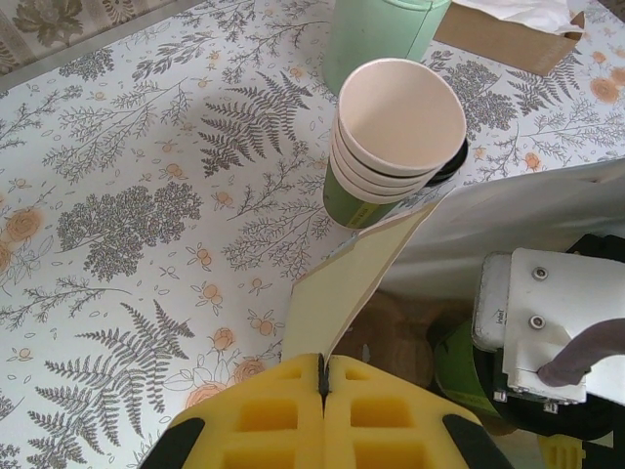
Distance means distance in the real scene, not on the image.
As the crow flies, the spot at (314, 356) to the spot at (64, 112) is 427mm.
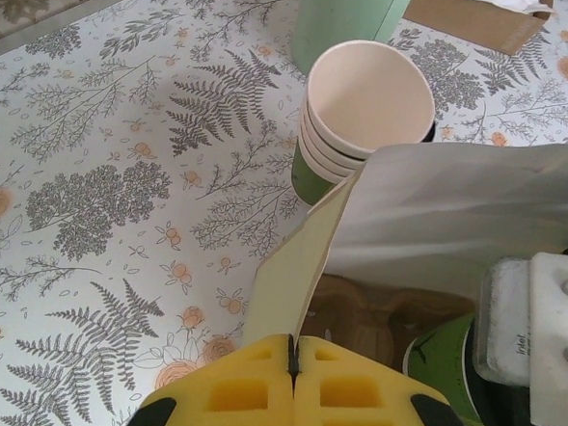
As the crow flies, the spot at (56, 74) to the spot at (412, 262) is 400mm.
